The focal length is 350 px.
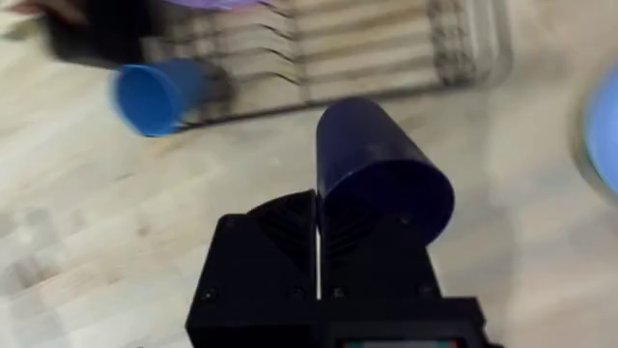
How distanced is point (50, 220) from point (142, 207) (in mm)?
164

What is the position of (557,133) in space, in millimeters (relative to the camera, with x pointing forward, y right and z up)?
(406, 282, 40)

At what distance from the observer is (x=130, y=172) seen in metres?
0.514

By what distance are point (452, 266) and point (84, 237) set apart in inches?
20.88

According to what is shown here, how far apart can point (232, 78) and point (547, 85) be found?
0.384m

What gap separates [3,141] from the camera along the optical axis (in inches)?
21.79

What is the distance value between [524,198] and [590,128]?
0.329 feet

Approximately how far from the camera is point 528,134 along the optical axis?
1.351 ft

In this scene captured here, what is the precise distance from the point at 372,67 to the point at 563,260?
321mm

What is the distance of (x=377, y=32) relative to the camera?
433mm

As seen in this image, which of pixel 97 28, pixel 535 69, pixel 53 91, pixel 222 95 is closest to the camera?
pixel 97 28

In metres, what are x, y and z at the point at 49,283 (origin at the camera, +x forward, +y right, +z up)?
(0.556, -0.415, -0.181)

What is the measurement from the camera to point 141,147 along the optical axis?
50.8 centimetres

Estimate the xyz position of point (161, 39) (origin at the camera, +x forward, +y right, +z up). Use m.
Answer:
(0.484, -0.208, 0.178)

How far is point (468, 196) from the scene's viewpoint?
1.407 feet

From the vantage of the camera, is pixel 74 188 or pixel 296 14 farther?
pixel 74 188

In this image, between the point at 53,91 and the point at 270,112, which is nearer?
the point at 270,112

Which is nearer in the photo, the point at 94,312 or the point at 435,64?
the point at 435,64

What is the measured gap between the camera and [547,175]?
411 millimetres

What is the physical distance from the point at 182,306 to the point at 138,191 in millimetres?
179

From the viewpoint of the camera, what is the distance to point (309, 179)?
18.29 inches

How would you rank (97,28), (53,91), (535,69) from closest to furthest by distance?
(97,28) → (535,69) → (53,91)

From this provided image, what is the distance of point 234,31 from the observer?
18.31 inches
